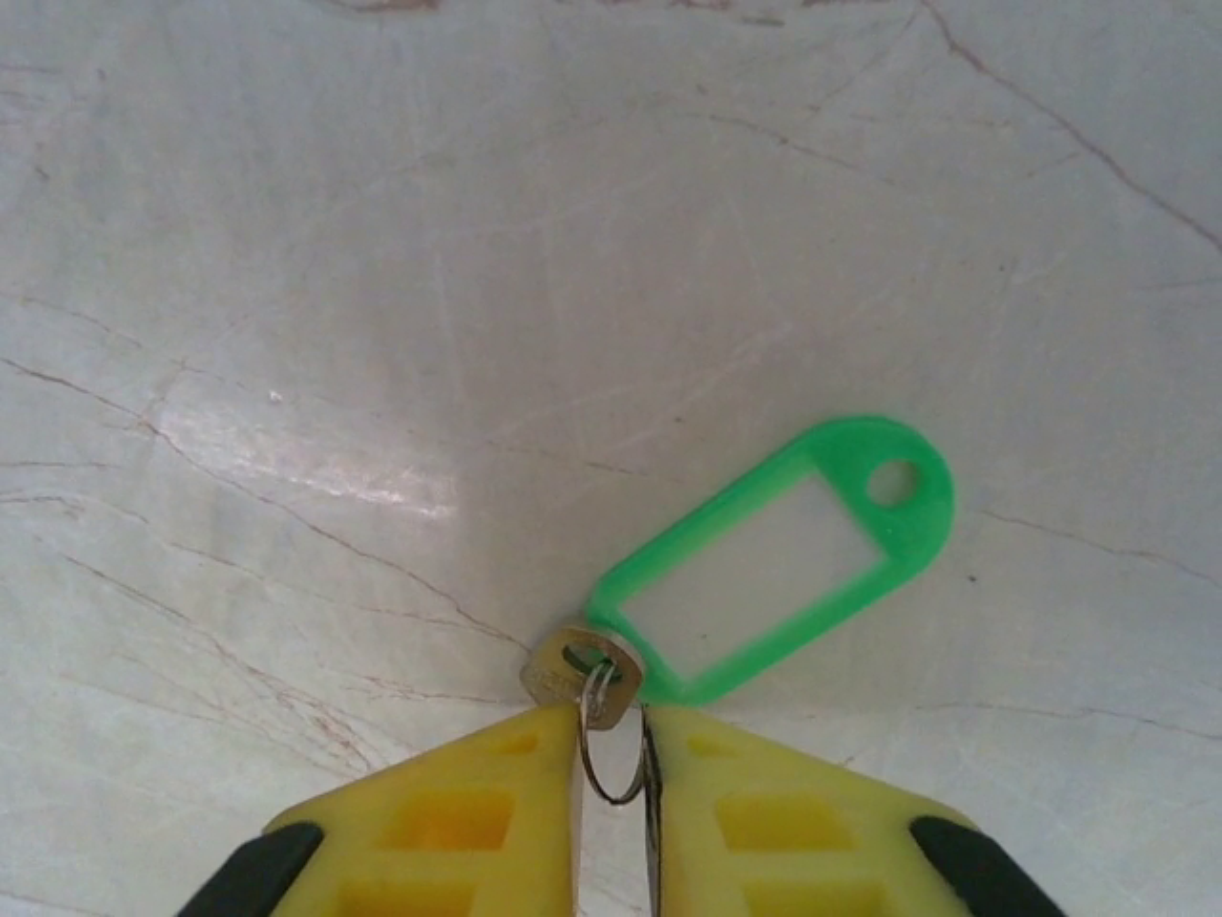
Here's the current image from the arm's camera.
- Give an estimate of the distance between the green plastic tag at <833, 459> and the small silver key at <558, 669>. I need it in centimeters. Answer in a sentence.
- That's roughly 4.4 cm.
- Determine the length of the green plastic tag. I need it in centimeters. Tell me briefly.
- About 4.3 cm, I think.
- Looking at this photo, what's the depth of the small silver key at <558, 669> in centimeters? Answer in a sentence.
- That's 9.8 cm.
